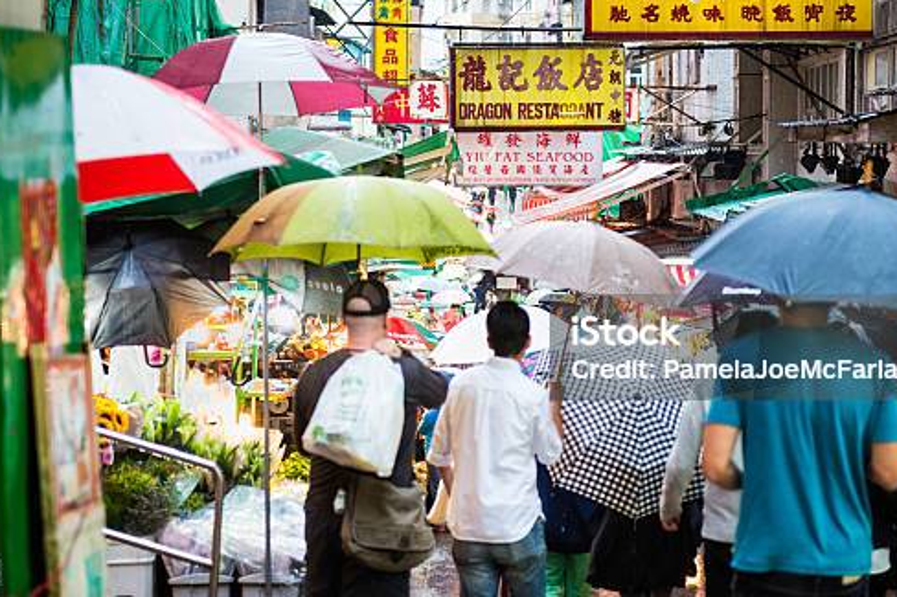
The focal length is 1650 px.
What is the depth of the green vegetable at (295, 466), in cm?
1253.1
